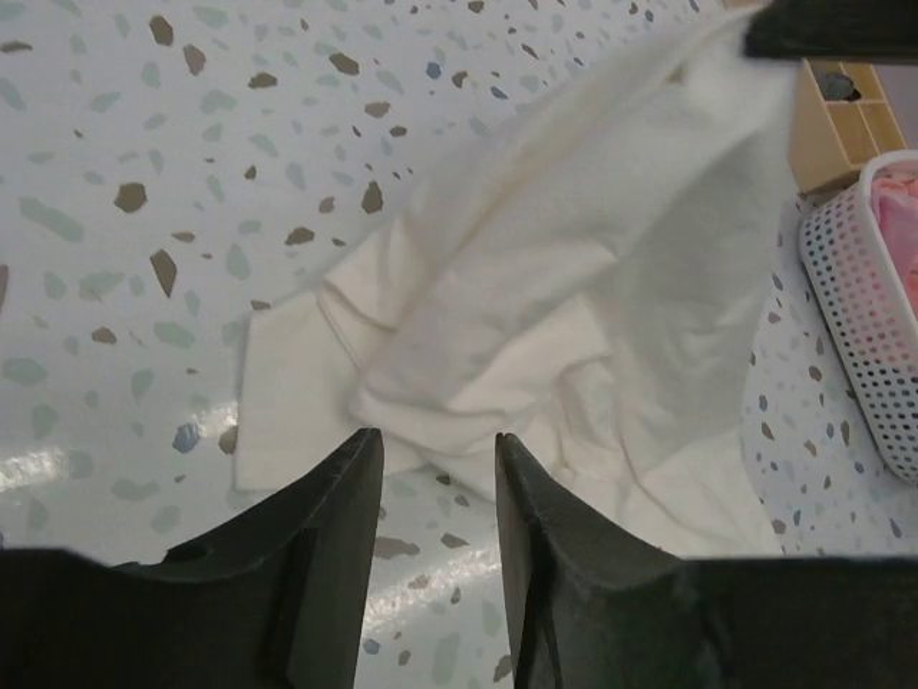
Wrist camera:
What distance is the cloth at (x=550, y=236) from the robot's fingertips? No need to be exact. 14 centimetres
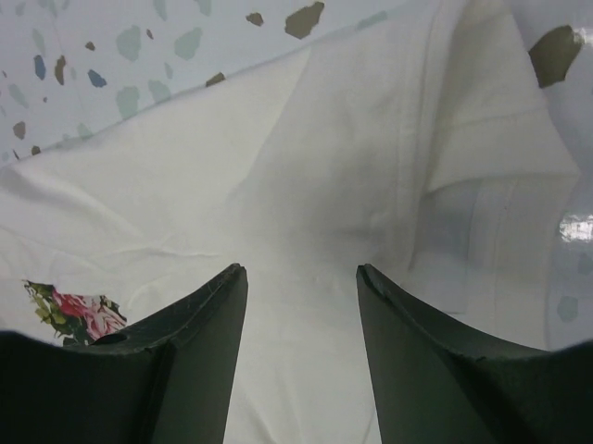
What distance is the cloth at (x=293, y=170) from the robot's fingertips? No need to be exact. 5 centimetres
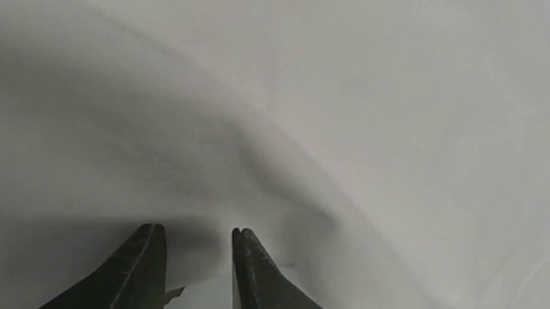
What distance is the cloth at (x=58, y=18) from the robot's fingertips? No need to be exact. 6 centimetres
